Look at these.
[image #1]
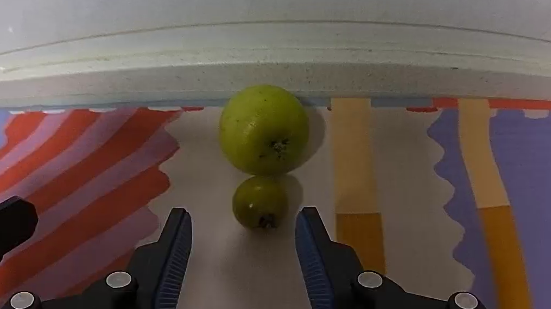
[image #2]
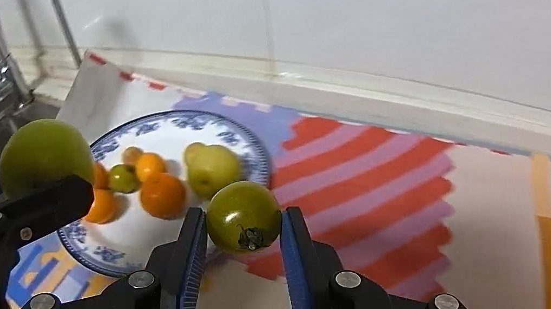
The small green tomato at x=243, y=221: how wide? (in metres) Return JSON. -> {"result_m": 0.027}
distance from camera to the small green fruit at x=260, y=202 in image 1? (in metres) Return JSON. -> {"result_m": 0.155}
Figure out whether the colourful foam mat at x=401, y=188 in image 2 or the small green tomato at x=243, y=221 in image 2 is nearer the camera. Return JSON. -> {"result": "small green tomato"}
